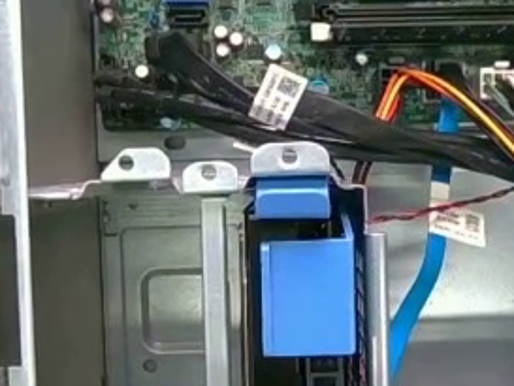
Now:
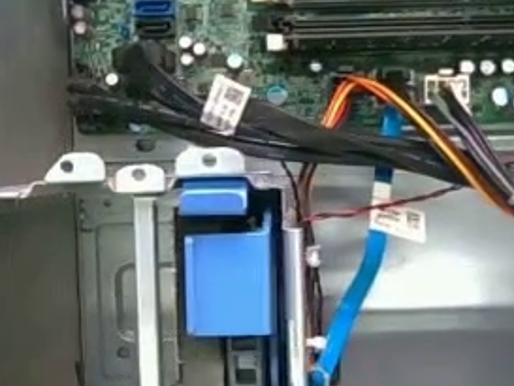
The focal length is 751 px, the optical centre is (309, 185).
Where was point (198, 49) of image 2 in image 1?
[235, 39]
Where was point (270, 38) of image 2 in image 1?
[315, 27]
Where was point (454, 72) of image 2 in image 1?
[510, 65]
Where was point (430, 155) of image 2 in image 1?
[493, 153]
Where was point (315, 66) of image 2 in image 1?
[361, 58]
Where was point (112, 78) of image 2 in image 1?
[141, 69]
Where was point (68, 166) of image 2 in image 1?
[128, 163]
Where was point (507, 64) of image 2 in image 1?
out of view
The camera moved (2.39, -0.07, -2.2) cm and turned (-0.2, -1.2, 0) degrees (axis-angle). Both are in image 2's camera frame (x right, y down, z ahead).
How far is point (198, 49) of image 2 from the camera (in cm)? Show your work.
Match in image 1: (235, 39)
Lens distortion: small
Without the rotation = (235, 39) rotated by (0.2, 1.2, 0) degrees = (251, 37)
Disparity in x = 251 - 198 = 53 px
Pixels from centre = 251 - 309 = -58 px
Depth = (focal length * move right - pixels from centre * move ahead) / disparity = (751 * 2.39 - (-58) * (-2.2)) / 53 = (1794.89 - 127.6) / 53 = 1667.29 / 53 = 31.5 cm
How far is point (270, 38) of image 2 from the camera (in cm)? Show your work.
Match in image 1: (315, 27)
Lens distortion: small
Without the rotation = (315, 27) rotated by (0.2, 1.2, 0) degrees = (331, 24)
Disparity in x = 331 - 270 = 61 px
Pixels from centre = 331 - 309 = 22 px
Depth = (focal length * move right - pixels from centre * move ahead) / disparity = (751 * 2.39 - 22 * (-2.2)) / 61 = (1794.89 - (-48.4)) / 61 = 1843.29 / 61 = 30.2 cm
